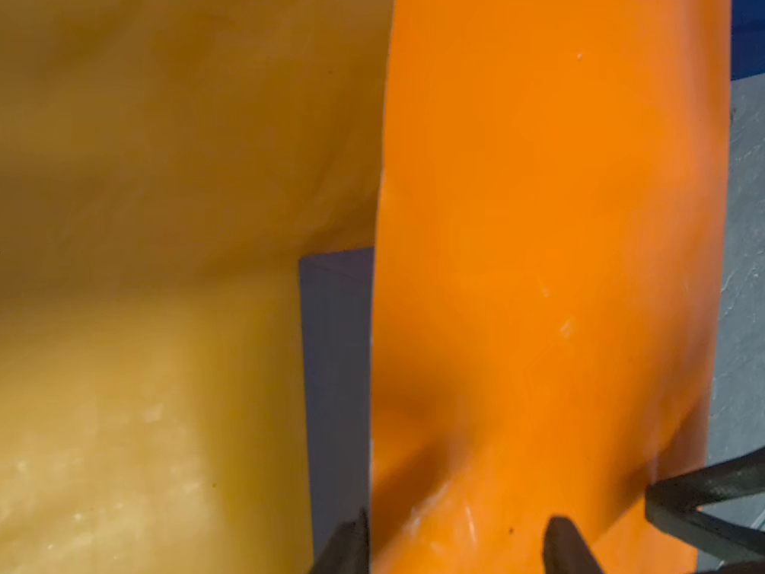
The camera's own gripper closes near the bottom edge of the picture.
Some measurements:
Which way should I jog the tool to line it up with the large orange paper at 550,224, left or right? Right.
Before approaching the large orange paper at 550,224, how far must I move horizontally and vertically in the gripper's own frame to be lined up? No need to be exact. Right 0.03 m, then up 0.04 m.
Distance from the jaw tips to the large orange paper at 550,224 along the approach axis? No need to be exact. 0.05 m.
